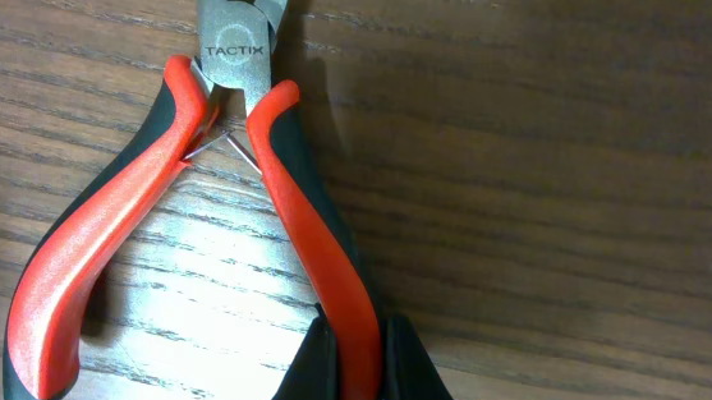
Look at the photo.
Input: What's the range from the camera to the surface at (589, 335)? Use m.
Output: Roughly 0.094 meters.
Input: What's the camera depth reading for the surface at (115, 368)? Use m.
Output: Roughly 0.103 meters.
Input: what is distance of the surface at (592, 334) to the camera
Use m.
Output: Roughly 0.094 meters.
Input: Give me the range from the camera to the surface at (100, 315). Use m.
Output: Roughly 0.100 meters.
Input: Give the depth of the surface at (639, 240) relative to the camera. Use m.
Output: Roughly 0.089 meters.
